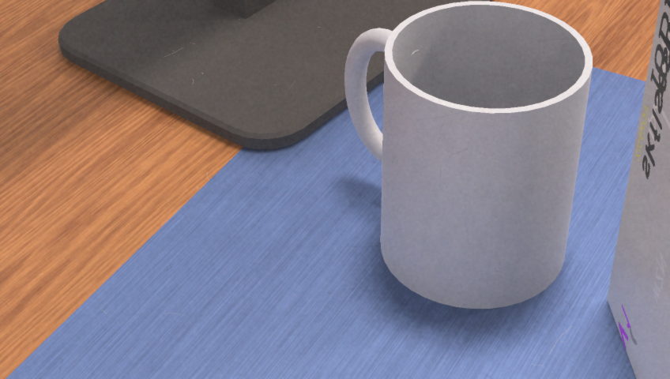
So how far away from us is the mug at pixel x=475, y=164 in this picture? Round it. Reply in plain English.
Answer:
The mug at pixel x=475, y=164 has a depth from the camera of 19 inches.
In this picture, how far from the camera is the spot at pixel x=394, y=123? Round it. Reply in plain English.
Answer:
Looking through the camera, the spot at pixel x=394, y=123 is about 19 inches away.
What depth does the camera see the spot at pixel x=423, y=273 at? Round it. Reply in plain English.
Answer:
Looking through the camera, the spot at pixel x=423, y=273 is about 21 inches away.
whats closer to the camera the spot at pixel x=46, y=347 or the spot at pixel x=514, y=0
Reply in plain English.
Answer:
Depth-wise, of the spot at pixel x=46, y=347 and the spot at pixel x=514, y=0, the nearer is the spot at pixel x=46, y=347.
